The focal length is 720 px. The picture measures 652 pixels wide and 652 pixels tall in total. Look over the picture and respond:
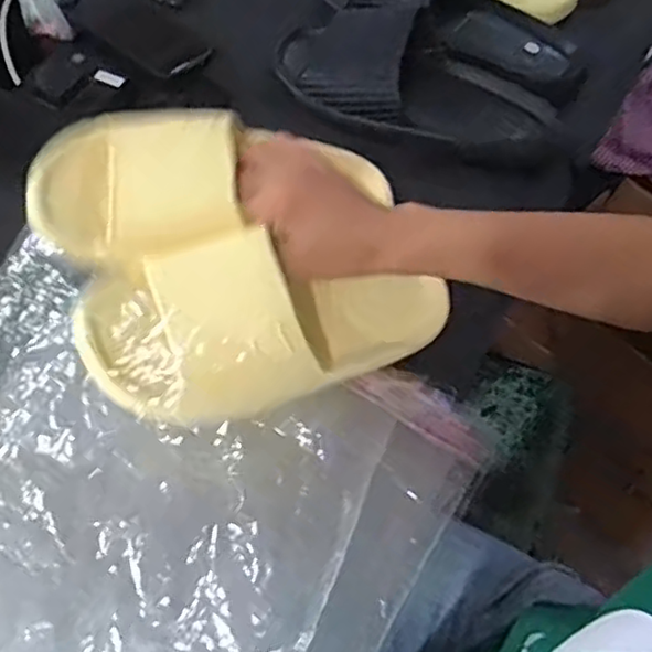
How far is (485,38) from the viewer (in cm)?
69.5

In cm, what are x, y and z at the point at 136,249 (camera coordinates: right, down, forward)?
(-11.7, -4.7, 43.6)

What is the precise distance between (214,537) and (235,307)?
14.5 centimetres

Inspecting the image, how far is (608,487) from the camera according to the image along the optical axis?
1.195 metres

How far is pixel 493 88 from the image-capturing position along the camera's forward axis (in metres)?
0.658

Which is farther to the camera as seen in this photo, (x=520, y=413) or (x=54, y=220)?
(x=520, y=413)

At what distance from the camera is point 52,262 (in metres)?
0.465

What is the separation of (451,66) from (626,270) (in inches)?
11.65

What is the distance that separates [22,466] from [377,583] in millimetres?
233

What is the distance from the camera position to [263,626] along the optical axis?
0.425 m

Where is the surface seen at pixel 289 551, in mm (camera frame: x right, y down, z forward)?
(-23, 139, 444)

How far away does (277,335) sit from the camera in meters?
0.424

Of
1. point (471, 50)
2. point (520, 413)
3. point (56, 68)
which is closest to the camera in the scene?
point (56, 68)

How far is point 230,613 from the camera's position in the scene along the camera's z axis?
426 millimetres

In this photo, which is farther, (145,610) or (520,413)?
(520,413)

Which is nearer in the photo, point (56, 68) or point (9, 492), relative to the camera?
point (9, 492)

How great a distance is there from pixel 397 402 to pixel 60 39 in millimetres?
460

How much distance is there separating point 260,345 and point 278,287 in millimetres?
36

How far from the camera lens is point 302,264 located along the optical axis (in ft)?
1.452

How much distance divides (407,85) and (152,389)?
37.4 centimetres

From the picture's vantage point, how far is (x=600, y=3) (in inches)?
30.65

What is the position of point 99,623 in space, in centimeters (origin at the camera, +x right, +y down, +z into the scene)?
(-13.4, 17.6, 41.6)

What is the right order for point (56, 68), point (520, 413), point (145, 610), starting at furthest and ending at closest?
point (520, 413), point (56, 68), point (145, 610)
